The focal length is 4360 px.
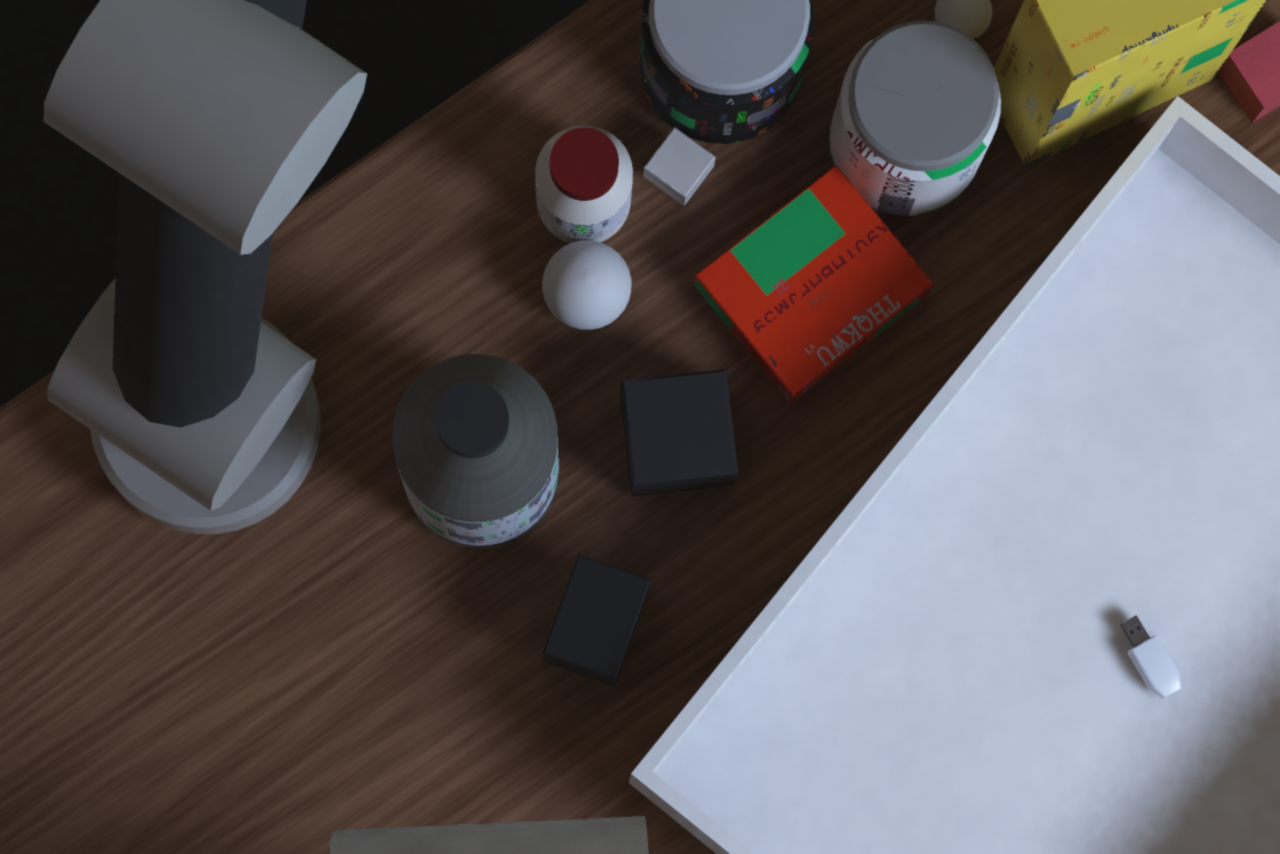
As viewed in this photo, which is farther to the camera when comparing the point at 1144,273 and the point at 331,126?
the point at 1144,273

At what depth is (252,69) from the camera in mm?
1475

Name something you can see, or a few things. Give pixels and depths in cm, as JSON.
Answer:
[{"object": "bottle", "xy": [583, 184], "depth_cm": 188.3}, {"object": "ball", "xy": [965, 15], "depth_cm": 196.0}]

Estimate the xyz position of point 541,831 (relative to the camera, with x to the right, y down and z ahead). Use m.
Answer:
(-0.034, 0.139, 1.499)

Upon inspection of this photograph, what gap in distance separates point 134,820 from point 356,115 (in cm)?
80.0

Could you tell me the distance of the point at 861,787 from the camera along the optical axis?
6.348 ft

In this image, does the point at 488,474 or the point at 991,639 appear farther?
the point at 991,639

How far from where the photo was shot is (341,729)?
193.8cm

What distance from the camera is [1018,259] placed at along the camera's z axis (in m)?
1.971

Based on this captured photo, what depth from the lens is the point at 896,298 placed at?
194.1 centimetres

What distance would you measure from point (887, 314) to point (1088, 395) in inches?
3.95

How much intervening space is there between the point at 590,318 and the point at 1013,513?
0.686 feet

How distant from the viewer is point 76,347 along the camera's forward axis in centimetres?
178.5

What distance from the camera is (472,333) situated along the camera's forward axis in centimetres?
196.2

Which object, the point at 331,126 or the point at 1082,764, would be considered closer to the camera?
the point at 331,126

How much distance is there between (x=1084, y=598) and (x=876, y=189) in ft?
0.674

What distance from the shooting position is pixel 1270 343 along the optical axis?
1964mm

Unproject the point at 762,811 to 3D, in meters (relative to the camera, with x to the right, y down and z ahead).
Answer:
(0.054, 0.170, 1.933)
